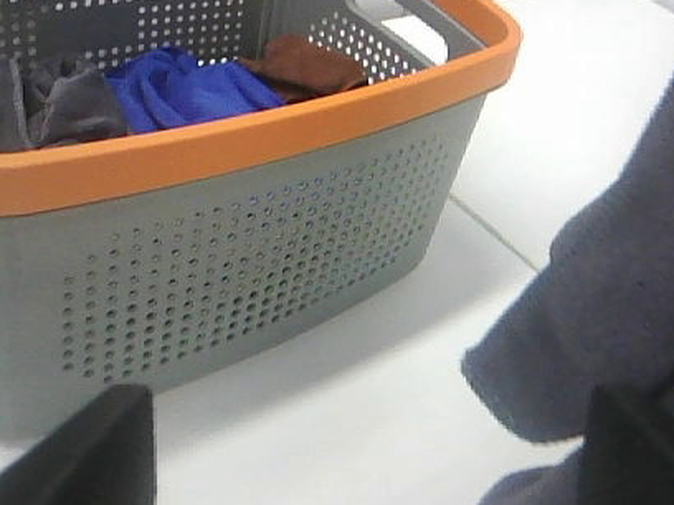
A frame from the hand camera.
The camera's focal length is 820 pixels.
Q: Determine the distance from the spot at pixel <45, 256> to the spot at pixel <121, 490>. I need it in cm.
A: 27.8cm
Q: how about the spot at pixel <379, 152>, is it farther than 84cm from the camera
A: no
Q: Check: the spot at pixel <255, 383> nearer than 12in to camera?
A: no
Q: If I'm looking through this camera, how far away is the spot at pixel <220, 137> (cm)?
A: 36.3cm
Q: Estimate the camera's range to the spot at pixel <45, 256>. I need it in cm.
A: 36.4cm
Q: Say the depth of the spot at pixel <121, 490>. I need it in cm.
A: 10.5cm
